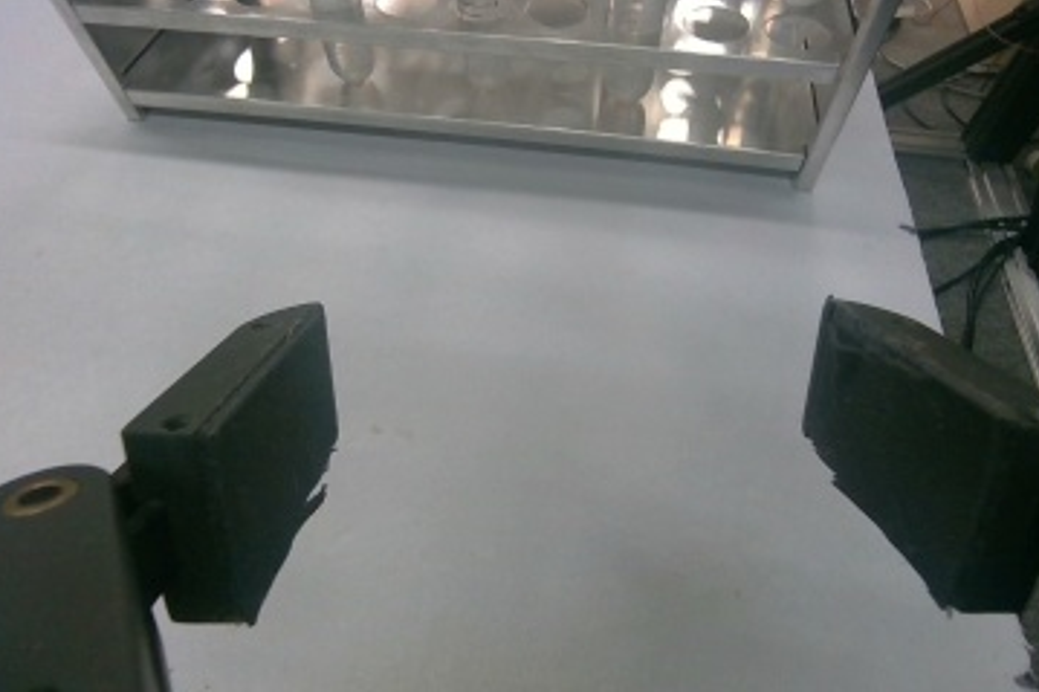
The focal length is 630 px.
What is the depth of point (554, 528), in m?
0.143
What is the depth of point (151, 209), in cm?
20.3
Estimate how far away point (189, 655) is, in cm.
13.0
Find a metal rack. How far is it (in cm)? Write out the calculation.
Position in the image: (724, 91)
Endpoints: (111, 92), (858, 92)
Span in the image = 858 - 111 = 747 px
Physical span ~ 24.3 cm
Distance from the camera = focal length * physical span / span in the image = 630 * 24.3 / 747 = 20.5 cm
